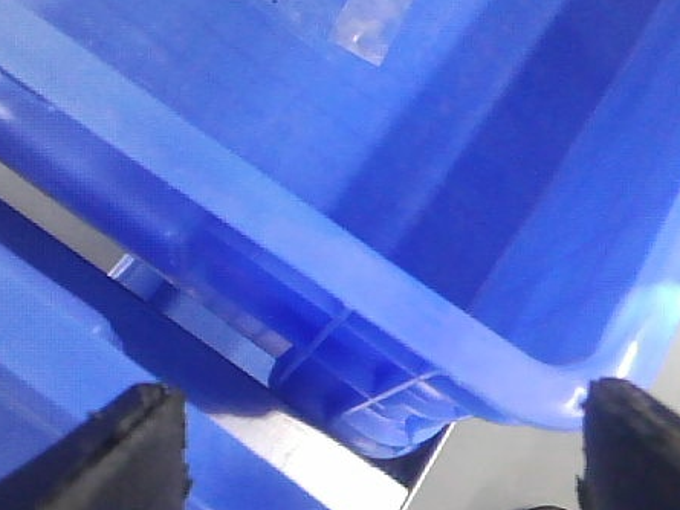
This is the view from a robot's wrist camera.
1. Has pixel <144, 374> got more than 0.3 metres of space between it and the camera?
no
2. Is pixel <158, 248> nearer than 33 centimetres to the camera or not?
yes
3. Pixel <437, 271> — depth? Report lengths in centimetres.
37.0 centimetres
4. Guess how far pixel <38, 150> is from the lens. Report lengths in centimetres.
20.9 centimetres
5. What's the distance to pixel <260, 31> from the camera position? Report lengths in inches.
15.6 inches
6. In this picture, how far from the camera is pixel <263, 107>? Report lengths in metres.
0.382 metres
